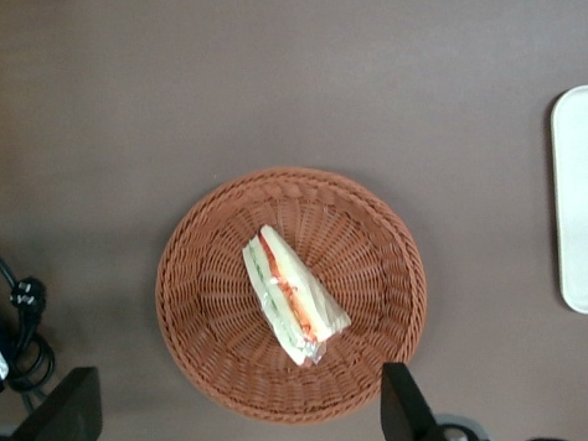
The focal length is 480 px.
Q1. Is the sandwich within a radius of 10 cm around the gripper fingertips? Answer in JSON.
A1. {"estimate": false}

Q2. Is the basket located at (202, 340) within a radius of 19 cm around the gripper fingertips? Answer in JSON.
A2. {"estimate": false}

